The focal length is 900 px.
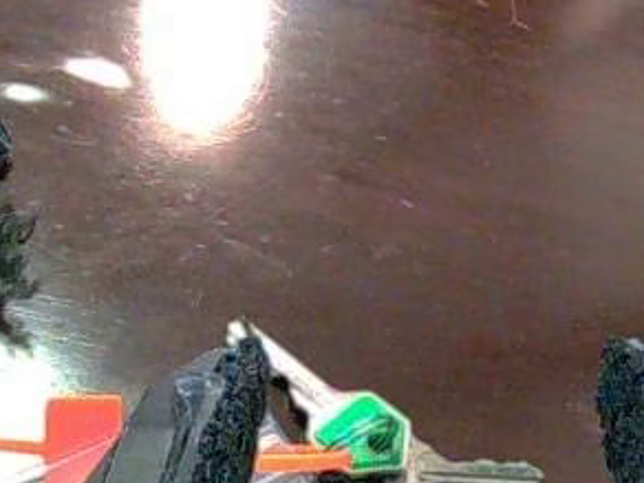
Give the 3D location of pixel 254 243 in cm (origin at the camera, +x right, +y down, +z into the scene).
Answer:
(-1.6, 0.0, 21.0)

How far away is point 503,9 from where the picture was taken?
33.0cm

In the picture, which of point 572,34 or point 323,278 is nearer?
point 323,278

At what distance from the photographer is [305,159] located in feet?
0.780

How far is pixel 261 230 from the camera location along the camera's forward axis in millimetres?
213

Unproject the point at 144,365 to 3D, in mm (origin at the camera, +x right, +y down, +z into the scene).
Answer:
(-35, 24, 178)

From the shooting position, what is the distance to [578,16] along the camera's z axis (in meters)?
0.342

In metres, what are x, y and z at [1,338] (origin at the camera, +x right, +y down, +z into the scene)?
(-0.062, 0.019, 0.175)

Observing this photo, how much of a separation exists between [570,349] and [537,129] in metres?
0.091

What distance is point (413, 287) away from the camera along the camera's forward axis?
0.689 ft

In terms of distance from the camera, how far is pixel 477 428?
18.2 cm

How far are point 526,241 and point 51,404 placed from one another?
130mm

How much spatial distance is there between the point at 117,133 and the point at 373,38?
102 millimetres

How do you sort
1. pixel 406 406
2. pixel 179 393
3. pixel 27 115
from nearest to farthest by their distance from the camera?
pixel 179 393
pixel 406 406
pixel 27 115

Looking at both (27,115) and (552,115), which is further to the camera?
(552,115)

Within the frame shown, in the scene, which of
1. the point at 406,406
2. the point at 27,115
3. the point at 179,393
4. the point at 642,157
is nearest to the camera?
the point at 179,393

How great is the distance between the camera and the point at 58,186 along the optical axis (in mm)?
209

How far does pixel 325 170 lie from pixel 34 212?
0.075m

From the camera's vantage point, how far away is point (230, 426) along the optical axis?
91 millimetres

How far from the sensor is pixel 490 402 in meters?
0.189

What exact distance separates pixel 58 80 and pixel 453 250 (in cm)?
11.3

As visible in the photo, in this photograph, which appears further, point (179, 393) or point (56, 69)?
point (56, 69)

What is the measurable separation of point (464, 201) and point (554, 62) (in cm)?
9.6
